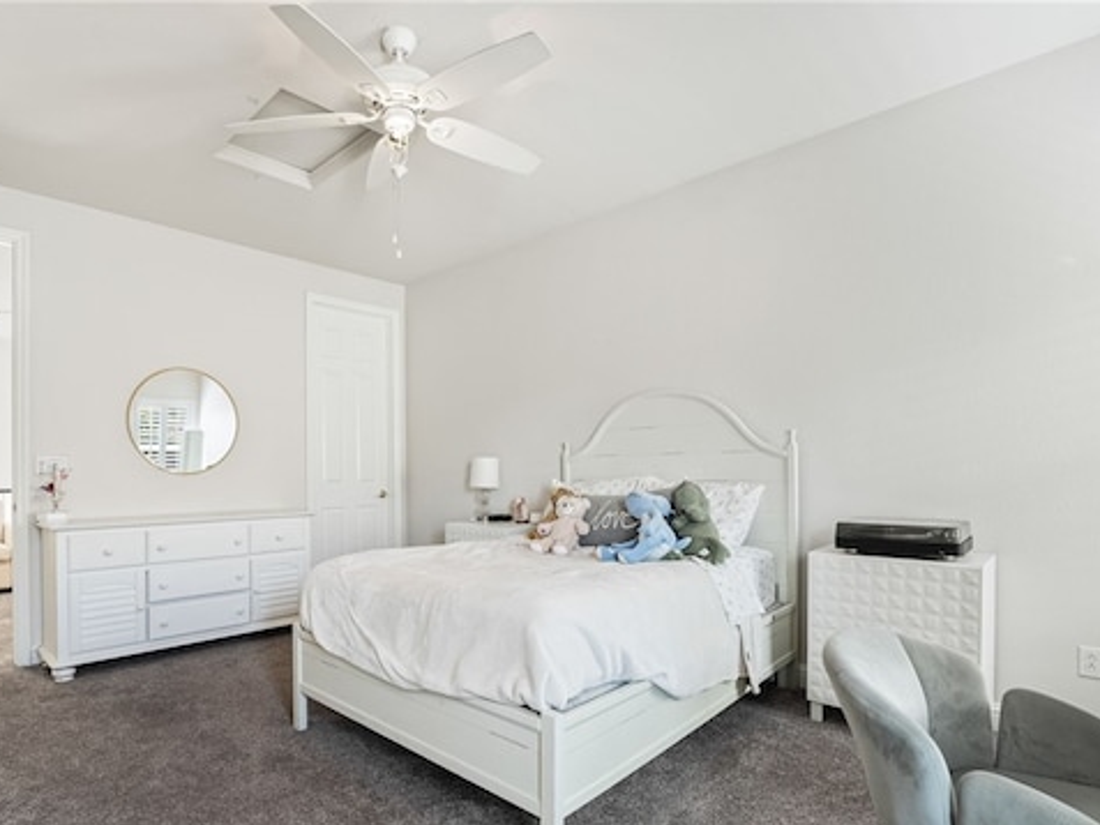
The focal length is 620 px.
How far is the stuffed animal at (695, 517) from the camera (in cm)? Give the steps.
Edge pixels: (683, 481), (715, 565)
True span ≈ 40.4 cm
Span in pixels = √((715 − 683)² + (565 − 481)²) = 90 px
Distance = focal length × true span ÷ span in pixels = 620 × 40.4 ÷ 90 = 278.3 cm
